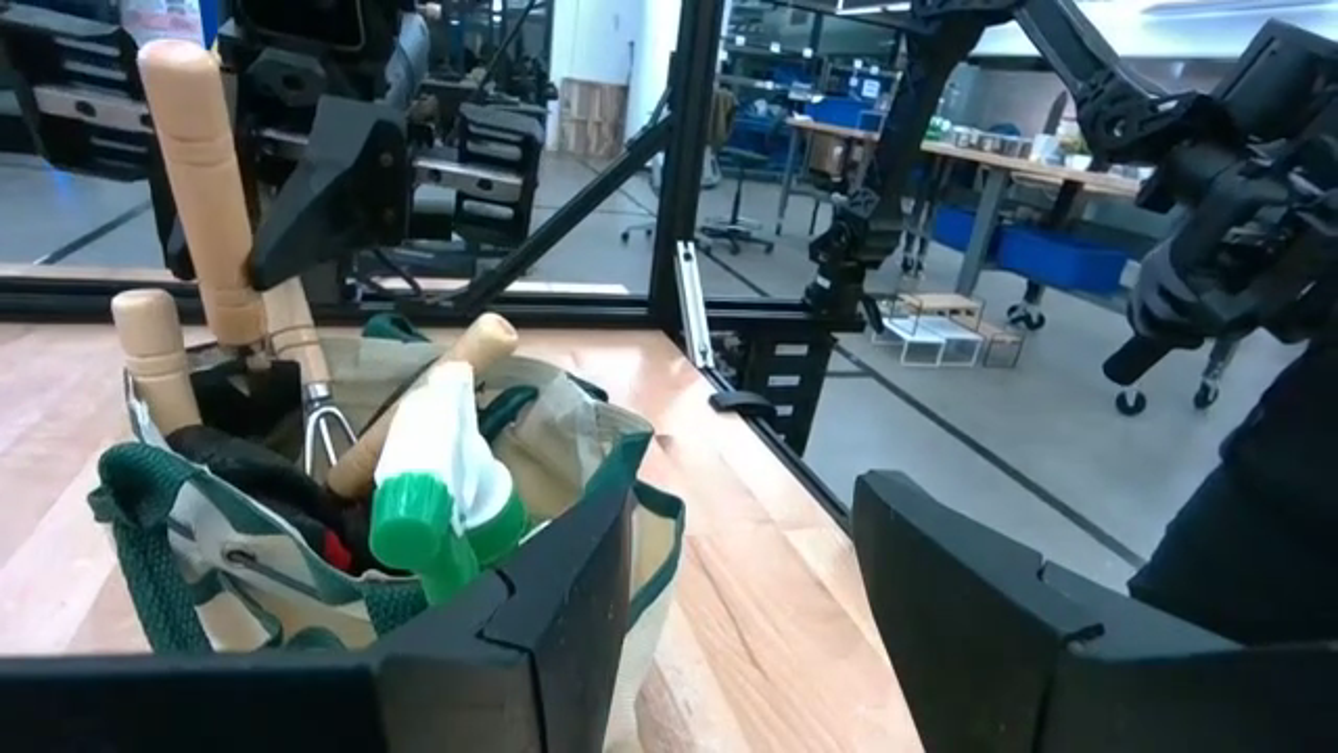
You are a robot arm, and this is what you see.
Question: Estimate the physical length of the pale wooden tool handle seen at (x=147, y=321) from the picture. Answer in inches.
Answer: Approx. 1.9 inches

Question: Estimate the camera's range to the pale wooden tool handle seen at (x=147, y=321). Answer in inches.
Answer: Approx. 8.8 inches

